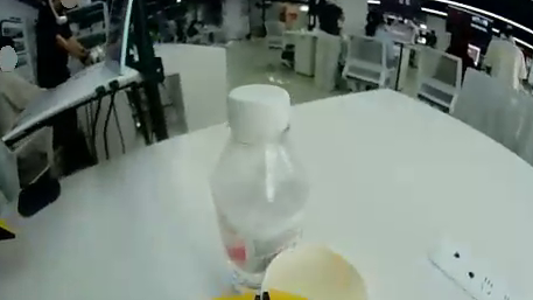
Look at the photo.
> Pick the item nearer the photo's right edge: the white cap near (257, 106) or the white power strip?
the white power strip
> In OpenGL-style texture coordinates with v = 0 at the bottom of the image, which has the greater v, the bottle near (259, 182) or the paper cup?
the bottle
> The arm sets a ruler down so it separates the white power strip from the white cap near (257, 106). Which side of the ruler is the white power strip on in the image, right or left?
right
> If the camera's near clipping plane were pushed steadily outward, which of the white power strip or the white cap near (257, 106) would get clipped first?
the white cap
